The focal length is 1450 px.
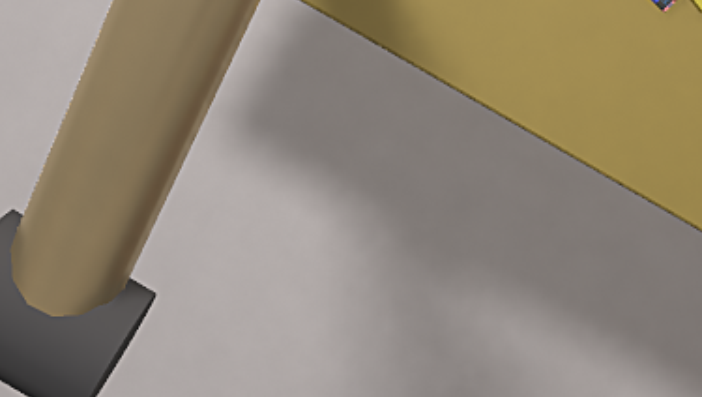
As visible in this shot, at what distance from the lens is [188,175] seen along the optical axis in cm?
204.0

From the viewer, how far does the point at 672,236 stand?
80.62 inches

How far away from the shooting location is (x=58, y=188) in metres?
0.78

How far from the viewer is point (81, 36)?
2.03 meters

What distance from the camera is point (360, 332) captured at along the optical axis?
80.93 inches
